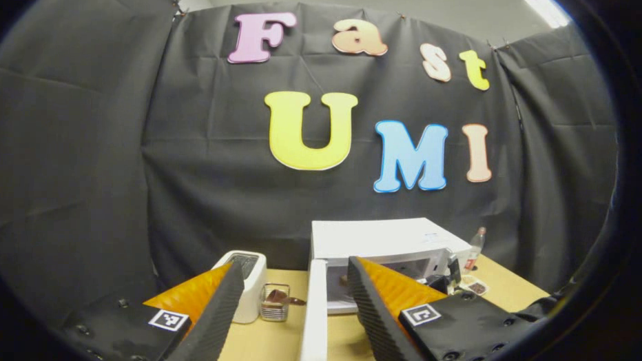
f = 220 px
Query: Is the spot at pixel <345, 240> nearer the camera than the spot at pixel <375, 227> is?
Result: Yes.
Query: Depth estimate for the spot at pixel <136, 266>, please. Roughly is fine. Reply in plain English.
Result: Its depth is about 57cm.
Query: Is the spot at pixel <427, 200> more in the foreground than the spot at pixel <341, 293>?
Result: No.
Query: In this picture, how far from the camera is the spot at pixel <313, 113>? Roughly is fine. Reply in plain English.
Result: About 80cm from the camera.
Query: Please estimate how far the spot at pixel <136, 266> lies from the spot at pixel <427, 200>. Roughly is fine. Reply in plain English.
Result: They're about 126cm apart.
Query: In this picture, how far from the camera is the spot at pixel <152, 280>? Roughly is fine. Reply in plain English.
Result: The spot at pixel <152, 280> sits about 65cm away.
Query: For the log: distance between the spot at pixel <152, 280> and the spot at pixel <313, 113>? Roughly is fine. Reply in plain English.
Result: I'd say 106cm.
Query: Q: distance between the spot at pixel <341, 293> and the spot at pixel <345, 240>? Roughly is fine. Reply in plain English.
Result: My estimate is 24cm.
